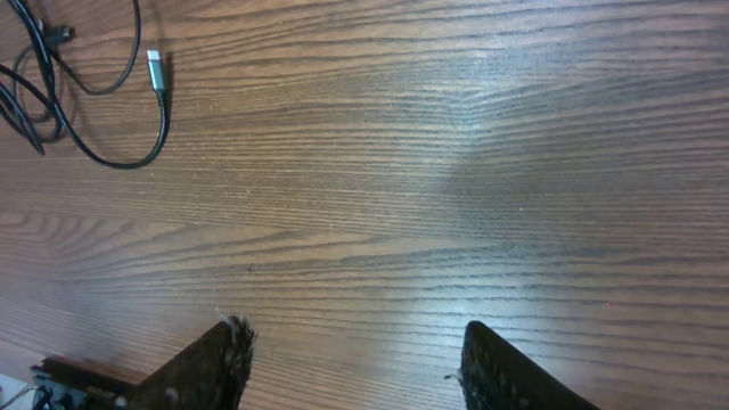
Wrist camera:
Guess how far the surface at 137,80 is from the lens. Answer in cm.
30.3

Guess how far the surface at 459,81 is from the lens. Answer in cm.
21.1

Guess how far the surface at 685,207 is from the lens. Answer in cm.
18.6

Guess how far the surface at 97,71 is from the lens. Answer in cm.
31.8

